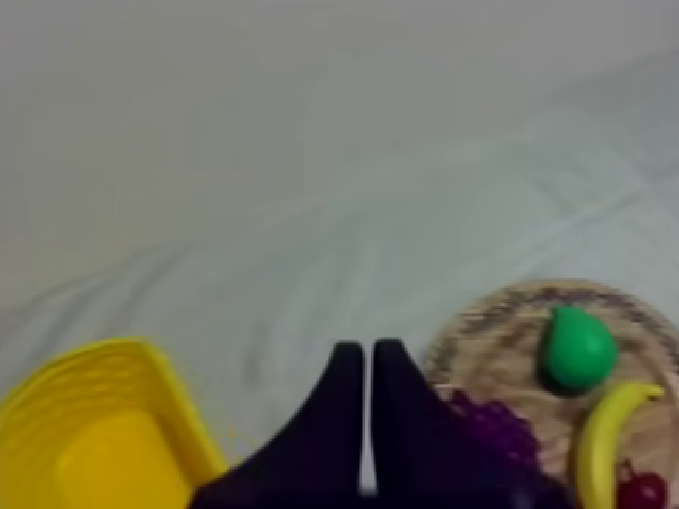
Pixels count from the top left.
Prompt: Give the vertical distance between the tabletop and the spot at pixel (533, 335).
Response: 0.0 cm.

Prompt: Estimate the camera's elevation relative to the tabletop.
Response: 52.6 cm.

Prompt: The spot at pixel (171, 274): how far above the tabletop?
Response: 0.0 cm.

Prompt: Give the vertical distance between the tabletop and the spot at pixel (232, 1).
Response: 26.5 cm.

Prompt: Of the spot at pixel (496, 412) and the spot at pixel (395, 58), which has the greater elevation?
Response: The spot at pixel (395, 58).

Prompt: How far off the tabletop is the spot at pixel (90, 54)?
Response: 26.2 cm.

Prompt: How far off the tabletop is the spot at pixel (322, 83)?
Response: 14.2 cm.

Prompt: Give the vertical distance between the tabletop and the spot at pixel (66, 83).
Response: 24.4 cm.

